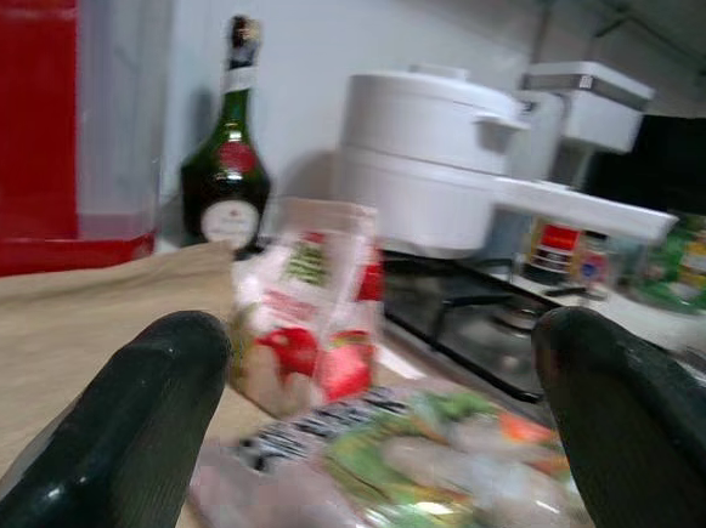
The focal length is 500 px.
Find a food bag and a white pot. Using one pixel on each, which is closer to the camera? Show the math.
Food bag: at (305, 324), depth ~ 24.8 cm
White pot: at (429, 115), depth ~ 45.9 cm
Compare the depths: 24.8 < 45.9
Closer: food bag
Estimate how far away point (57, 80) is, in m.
0.29
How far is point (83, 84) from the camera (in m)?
0.30
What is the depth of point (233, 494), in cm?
17.7
